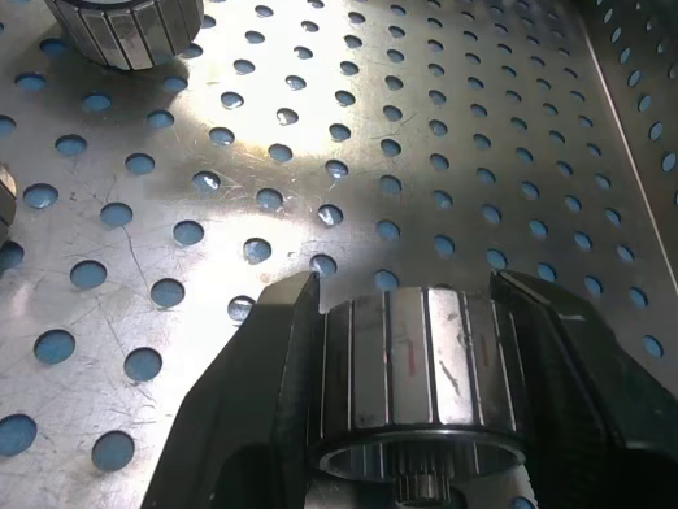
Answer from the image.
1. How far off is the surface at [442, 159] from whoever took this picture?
16.7 cm
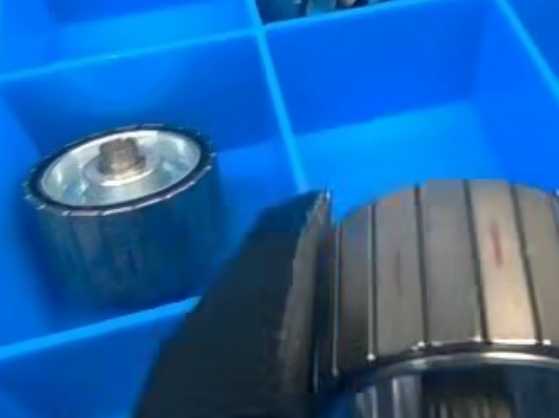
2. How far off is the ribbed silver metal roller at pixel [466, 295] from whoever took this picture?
7.2 cm
